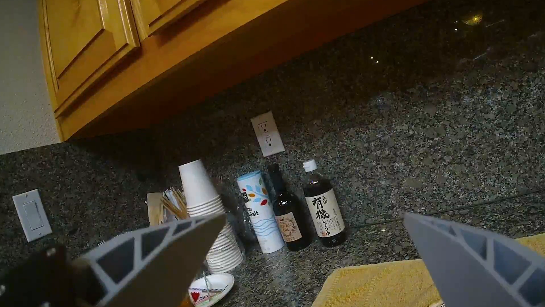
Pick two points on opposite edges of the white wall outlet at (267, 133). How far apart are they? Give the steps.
True size ≈ 11.0 cm
Endpoints: (260, 114), (274, 153)
Size in pixels = √((274 - 260)² + (153 - 114)²) = 41 px
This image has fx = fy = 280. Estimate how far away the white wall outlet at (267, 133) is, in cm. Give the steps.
Distance = focal length · true size / size in pixels = 280 · 11.0 / 41 = 75.1 cm
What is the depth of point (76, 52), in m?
0.532
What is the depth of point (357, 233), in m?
0.664
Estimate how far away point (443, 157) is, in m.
0.595
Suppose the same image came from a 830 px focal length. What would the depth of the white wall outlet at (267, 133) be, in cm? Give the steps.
Distance = focal length · true size / size in pixels = 830 · 11.0 / 41 = 222.7 cm
